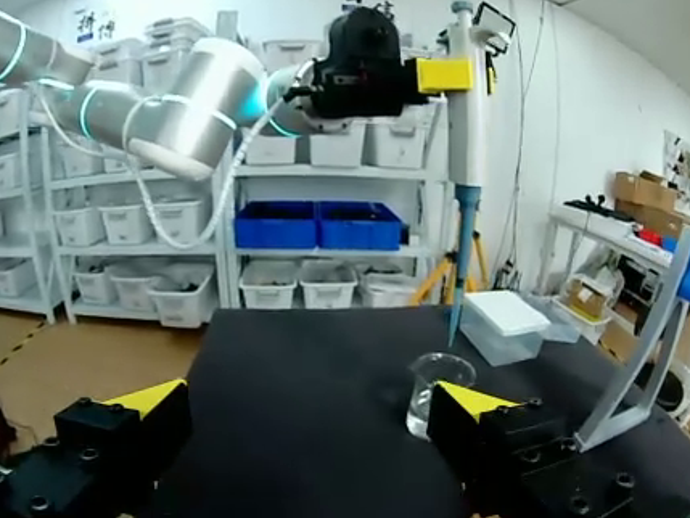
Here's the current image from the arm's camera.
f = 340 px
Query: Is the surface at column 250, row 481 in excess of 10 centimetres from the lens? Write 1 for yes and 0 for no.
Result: 1
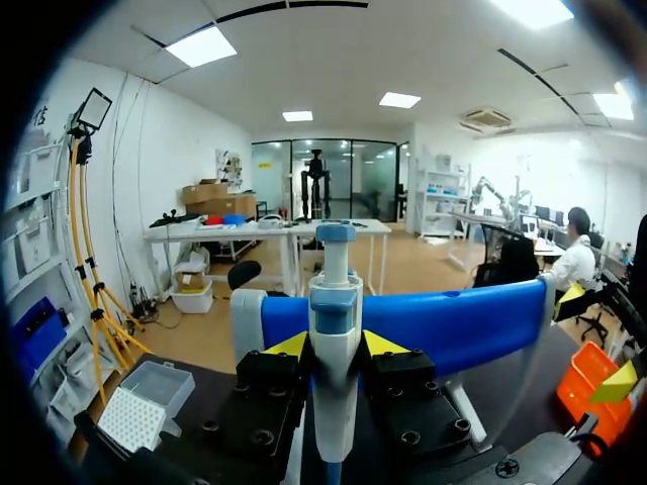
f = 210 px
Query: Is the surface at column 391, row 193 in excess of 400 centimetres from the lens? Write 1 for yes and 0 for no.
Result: 1
